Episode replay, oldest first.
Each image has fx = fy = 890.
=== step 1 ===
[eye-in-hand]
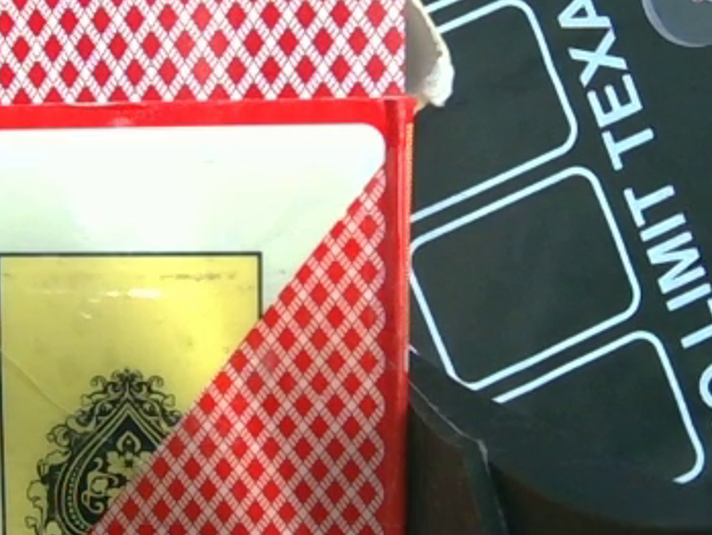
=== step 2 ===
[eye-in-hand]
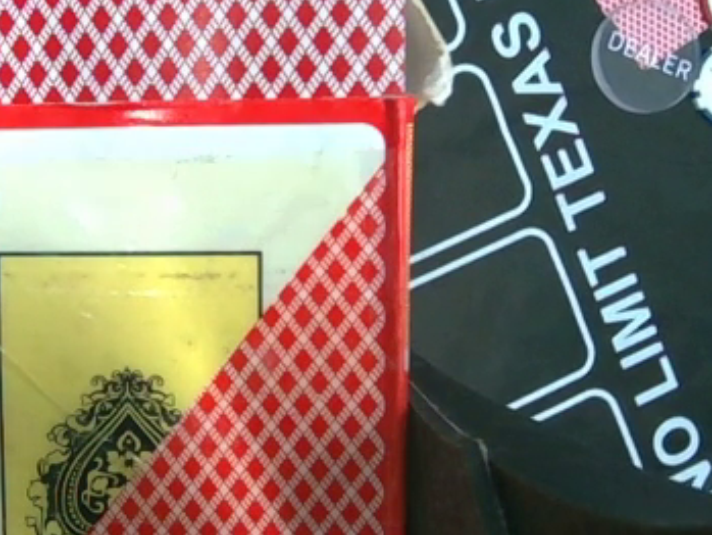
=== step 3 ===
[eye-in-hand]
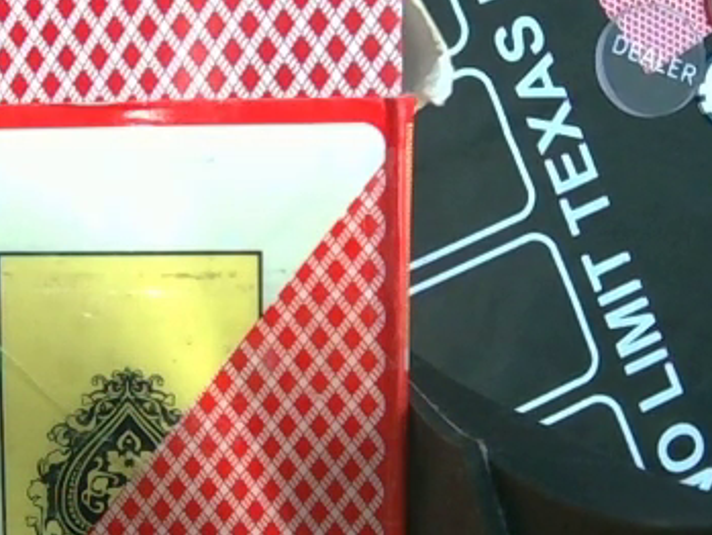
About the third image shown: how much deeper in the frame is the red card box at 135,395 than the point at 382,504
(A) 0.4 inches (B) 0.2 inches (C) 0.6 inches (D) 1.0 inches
D
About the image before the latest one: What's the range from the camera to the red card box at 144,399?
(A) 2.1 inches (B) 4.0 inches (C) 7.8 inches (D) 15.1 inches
B
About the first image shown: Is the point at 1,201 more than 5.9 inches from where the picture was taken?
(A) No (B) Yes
A
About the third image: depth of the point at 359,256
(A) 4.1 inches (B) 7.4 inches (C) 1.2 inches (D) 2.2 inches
A
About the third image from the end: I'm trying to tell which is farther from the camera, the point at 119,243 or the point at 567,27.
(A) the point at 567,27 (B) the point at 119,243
A
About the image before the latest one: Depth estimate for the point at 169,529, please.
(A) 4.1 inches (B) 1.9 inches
A
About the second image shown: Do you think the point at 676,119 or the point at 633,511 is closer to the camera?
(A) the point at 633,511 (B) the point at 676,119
A
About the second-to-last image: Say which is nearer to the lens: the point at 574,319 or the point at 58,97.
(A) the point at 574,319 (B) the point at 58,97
B
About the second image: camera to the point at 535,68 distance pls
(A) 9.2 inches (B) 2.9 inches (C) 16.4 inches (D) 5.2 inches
C
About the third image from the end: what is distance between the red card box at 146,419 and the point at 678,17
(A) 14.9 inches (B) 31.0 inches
A
